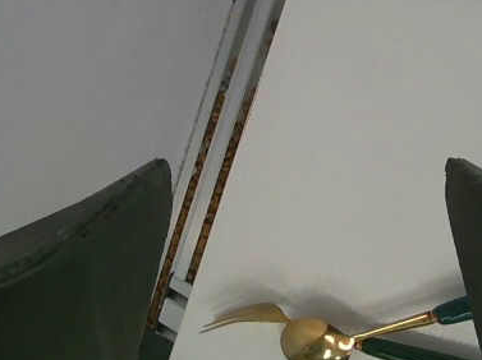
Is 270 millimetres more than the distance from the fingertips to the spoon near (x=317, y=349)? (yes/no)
yes

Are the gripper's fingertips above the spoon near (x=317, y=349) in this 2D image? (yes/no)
yes

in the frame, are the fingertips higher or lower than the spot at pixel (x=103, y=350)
higher

